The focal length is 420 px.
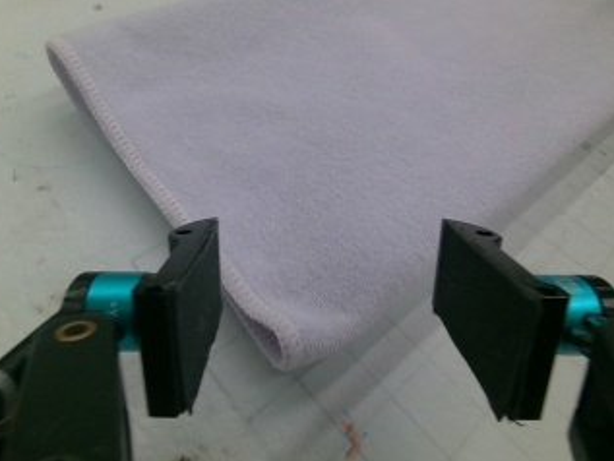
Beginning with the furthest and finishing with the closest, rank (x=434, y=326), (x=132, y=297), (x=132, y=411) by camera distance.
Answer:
1. (x=434, y=326)
2. (x=132, y=411)
3. (x=132, y=297)

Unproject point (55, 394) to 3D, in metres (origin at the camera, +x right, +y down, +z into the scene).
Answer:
(-0.033, 0.021, 0.053)

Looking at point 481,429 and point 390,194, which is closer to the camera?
point 481,429

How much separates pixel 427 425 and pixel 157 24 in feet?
0.674

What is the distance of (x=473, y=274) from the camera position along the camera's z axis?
88mm

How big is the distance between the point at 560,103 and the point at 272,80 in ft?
0.472

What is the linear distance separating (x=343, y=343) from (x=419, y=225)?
0.178 ft

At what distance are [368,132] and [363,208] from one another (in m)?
0.043

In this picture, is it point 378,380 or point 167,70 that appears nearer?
point 378,380

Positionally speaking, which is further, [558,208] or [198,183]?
[558,208]

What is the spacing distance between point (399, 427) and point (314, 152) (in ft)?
0.351

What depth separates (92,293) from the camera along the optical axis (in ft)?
0.251

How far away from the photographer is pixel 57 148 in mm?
180

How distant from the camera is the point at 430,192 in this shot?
0.170 m

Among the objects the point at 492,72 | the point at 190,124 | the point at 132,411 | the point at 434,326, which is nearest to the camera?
the point at 132,411

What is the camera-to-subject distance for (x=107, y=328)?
66 mm

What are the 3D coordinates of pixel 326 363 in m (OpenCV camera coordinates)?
(0.006, 0.044, 0.139)

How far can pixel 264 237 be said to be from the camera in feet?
0.470

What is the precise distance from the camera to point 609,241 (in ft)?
0.596

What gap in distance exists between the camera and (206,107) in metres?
0.183

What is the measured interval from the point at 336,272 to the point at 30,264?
0.110 m

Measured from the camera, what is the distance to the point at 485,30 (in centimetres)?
24.5

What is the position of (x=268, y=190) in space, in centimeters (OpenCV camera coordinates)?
(-1.5, -1.5, 16.2)
